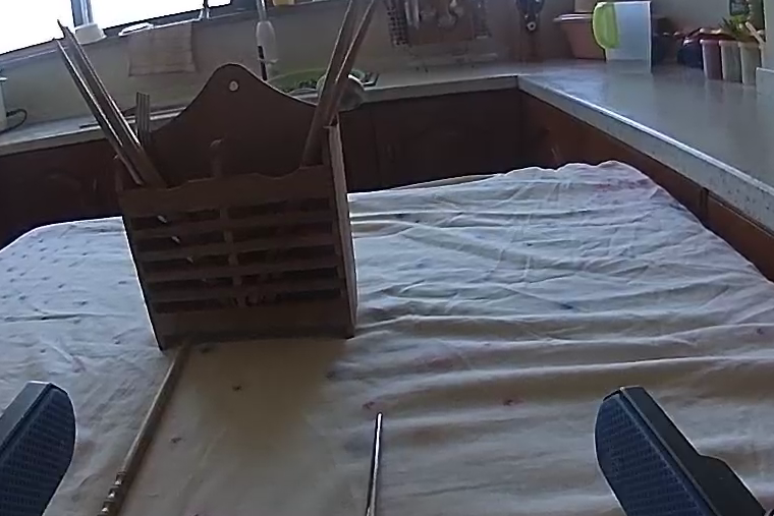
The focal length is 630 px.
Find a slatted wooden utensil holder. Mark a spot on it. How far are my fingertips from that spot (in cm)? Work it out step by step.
Where the fingertips would meet: at (336, 379), depth ≈ 12.9 cm
Slatted wooden utensil holder: at (241, 248), depth ≈ 39.9 cm
Ahead = object depth − fingertip depth = 39.9 − 12.9 = 27.0 cm
Right of the fingertips ≈ -5.8 cm
Down from the fingertips ≈ -0.9 cm
Distance = √(ahead² + right² + down²) = √(27.0² + (-5.8)² + (-0.9)²) = 27.6 cm
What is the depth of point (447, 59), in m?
1.79
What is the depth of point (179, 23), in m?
1.98
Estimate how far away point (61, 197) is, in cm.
159.6
